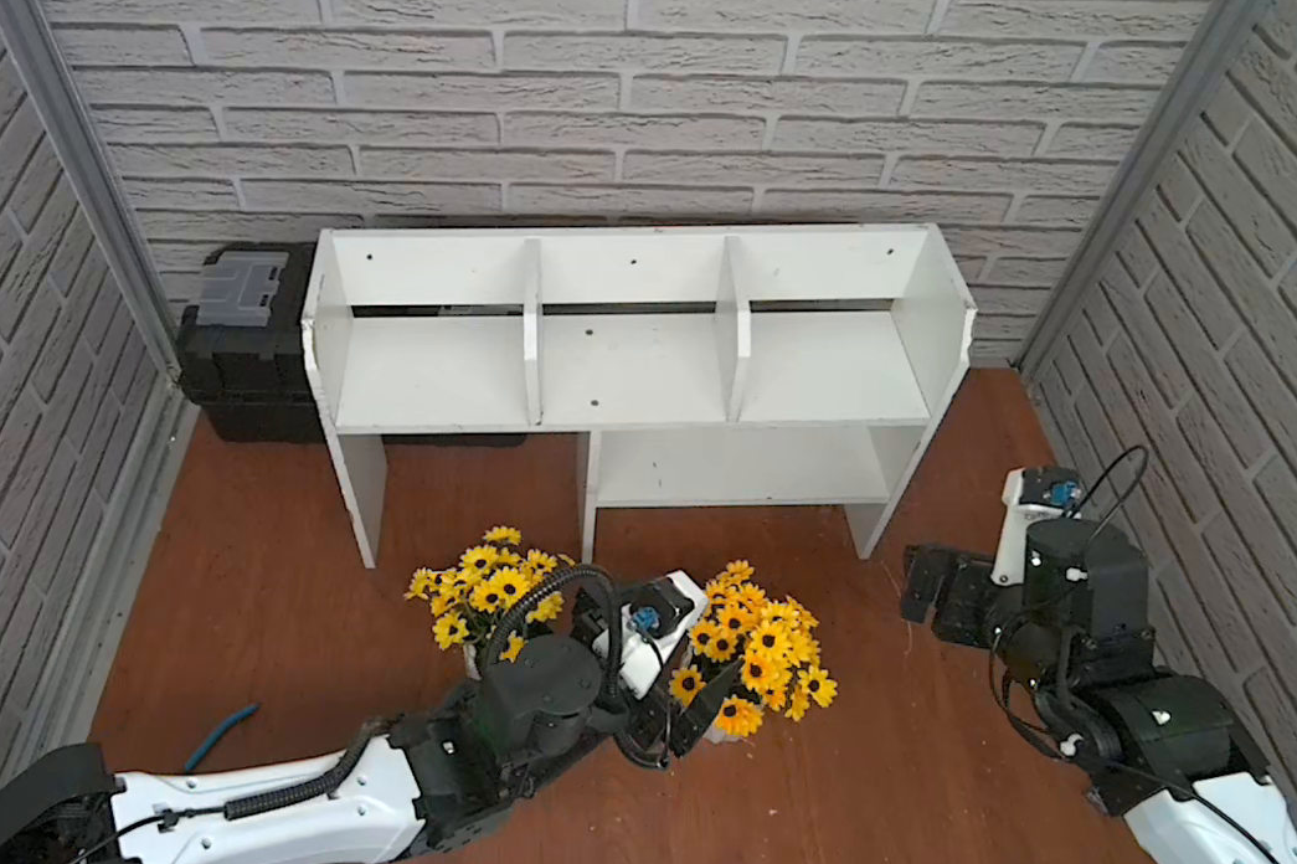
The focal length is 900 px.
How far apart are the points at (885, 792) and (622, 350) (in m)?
0.50
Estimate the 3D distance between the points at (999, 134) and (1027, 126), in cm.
2.8
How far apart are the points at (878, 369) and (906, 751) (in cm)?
38.3
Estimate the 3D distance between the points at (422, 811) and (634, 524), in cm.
56.3
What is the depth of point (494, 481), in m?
1.11
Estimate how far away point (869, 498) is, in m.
0.95
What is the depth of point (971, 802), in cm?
86.9
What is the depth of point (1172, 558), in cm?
98.7
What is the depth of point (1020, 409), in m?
1.21
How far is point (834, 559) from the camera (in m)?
1.04
